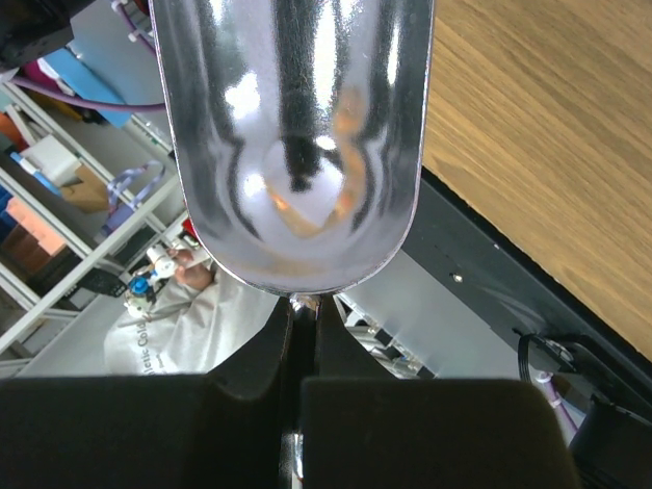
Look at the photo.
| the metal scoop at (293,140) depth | 9.6 cm |
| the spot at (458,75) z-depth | 19.8 cm |
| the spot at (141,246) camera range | 223.7 cm |
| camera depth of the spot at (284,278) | 10.5 cm |
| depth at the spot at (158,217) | 216.2 cm |
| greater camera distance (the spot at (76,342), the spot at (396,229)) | The spot at (76,342) |
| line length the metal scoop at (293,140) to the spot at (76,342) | 255.7 cm |
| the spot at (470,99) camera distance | 20.5 cm |
